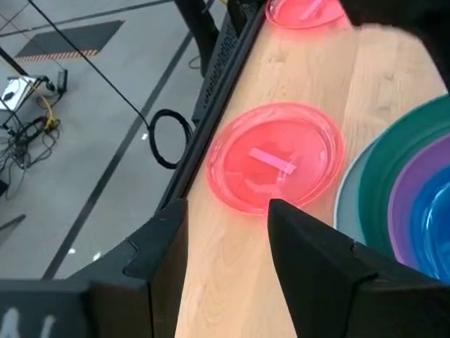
Which direction, left or right, aligns the end effector with the pink plate located at (274,158)? Tell me briefly.
Answer: My answer: right.
Tell me how much farther the gripper must advance to line up with the pink plate located at (274,158). In millimeters, please. Tell me briefly.
Answer: The pink plate located at (274,158): 263mm.
